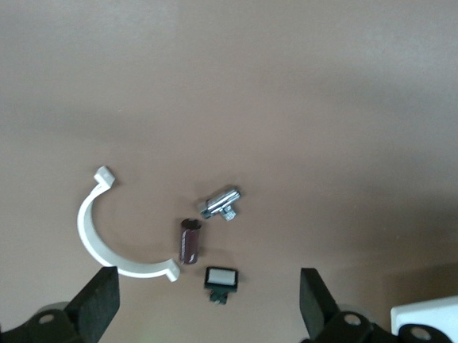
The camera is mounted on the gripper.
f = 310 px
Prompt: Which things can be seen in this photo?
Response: There is a curved C-shaped piece, a shiny metal T-shaped fitting, a dark cylinder, a small dark part with a pale top, two gripper fingers and part of a white object at the edge.

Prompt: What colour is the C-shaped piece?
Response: The C-shaped piece is white.

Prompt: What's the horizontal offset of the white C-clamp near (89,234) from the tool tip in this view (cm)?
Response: Around 19.5 centimetres to the left.

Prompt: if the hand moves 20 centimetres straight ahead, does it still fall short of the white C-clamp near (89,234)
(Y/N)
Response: Y

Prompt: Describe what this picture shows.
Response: A few small parts lie on a plain greyish-beige surface, seen from above between the two black fingers of a gripper.

